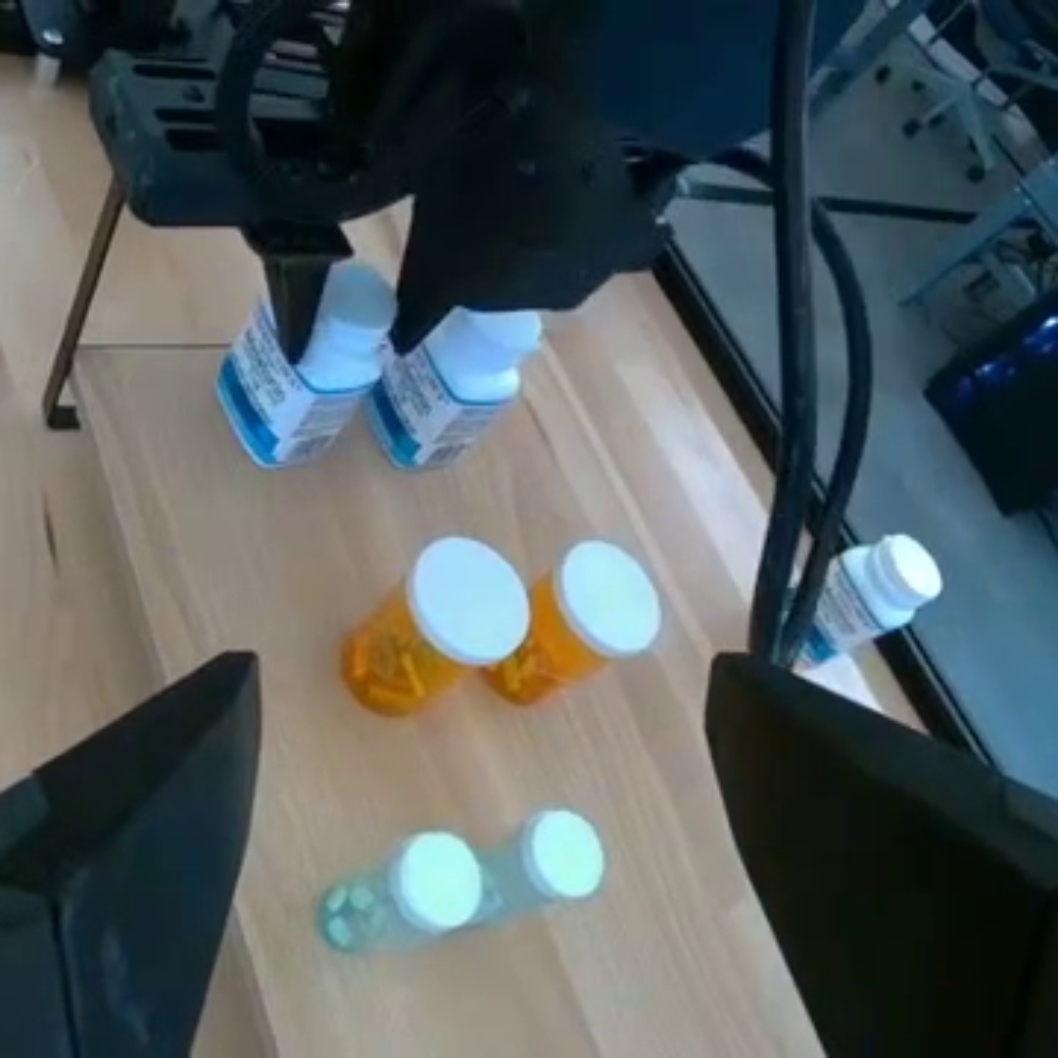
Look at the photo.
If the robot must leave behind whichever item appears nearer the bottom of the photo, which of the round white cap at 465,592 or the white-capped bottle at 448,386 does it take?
The white-capped bottle
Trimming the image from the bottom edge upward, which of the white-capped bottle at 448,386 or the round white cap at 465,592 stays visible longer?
The white-capped bottle
